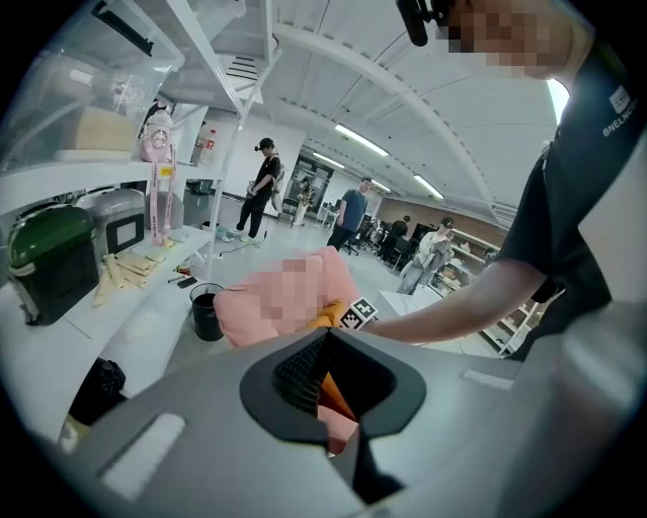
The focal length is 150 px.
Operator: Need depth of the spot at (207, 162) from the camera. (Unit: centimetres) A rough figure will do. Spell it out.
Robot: Seventy centimetres
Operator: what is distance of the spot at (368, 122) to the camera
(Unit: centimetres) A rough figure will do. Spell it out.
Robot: Two hundred twenty-seven centimetres
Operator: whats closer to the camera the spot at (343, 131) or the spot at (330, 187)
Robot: The spot at (343, 131)
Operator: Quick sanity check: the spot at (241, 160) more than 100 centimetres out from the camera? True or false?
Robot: True
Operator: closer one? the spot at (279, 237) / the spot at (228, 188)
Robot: The spot at (279, 237)
